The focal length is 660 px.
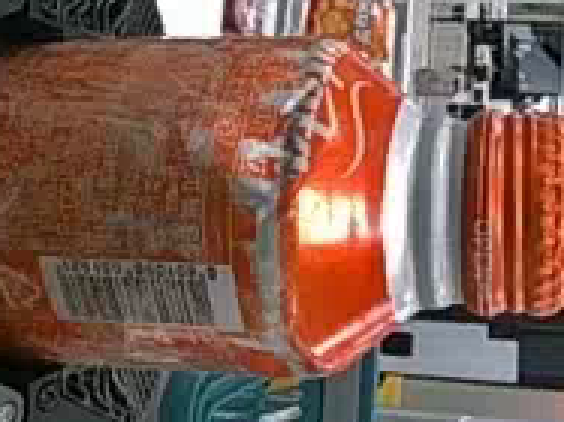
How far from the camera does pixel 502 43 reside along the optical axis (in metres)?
7.962

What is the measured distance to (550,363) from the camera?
143.6 centimetres

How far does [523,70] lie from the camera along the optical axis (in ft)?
25.456

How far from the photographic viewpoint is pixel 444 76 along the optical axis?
1479mm

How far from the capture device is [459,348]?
215.9cm

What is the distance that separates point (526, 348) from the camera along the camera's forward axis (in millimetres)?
1439

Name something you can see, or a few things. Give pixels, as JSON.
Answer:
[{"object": "red cap", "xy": [523, 215]}]
